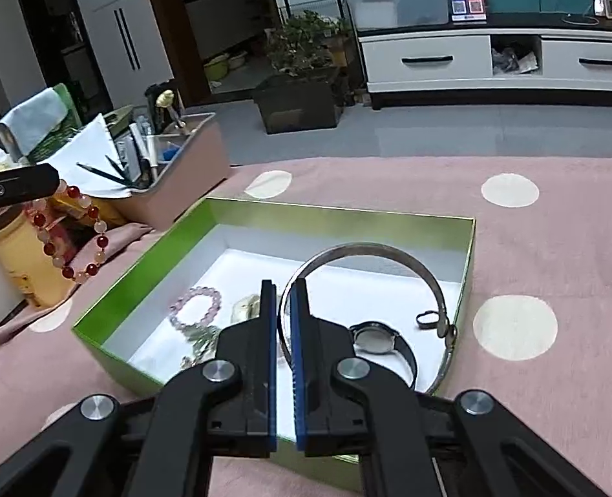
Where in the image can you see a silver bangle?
(365,252)

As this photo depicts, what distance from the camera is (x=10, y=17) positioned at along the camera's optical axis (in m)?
2.437

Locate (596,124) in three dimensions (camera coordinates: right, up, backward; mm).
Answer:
(1255, 468, -1303)

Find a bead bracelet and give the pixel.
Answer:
(72,236)

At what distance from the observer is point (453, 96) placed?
166.0cm

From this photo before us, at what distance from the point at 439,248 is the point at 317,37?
179.1cm

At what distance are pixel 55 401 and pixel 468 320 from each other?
15.17 inches

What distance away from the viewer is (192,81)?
262.0 centimetres

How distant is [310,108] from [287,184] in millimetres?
1336

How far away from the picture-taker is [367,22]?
61.54 inches

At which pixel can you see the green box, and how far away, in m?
(135,295), 0.345 m

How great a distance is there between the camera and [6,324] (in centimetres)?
38.8

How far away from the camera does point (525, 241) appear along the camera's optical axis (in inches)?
14.03

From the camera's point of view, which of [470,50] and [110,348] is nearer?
[110,348]

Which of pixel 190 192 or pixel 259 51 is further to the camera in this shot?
pixel 259 51

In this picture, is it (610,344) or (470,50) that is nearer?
(610,344)

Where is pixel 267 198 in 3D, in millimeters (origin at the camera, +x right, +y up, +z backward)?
(-52, 67, -531)

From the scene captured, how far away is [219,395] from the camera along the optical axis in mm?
79

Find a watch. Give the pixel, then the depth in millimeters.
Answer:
(378,343), 297 millimeters

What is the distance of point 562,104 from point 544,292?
168.0 cm

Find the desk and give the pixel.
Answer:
(581,288)

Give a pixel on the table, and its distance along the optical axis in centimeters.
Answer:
(581,417), 21.0 centimeters

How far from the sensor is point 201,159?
21.81 inches
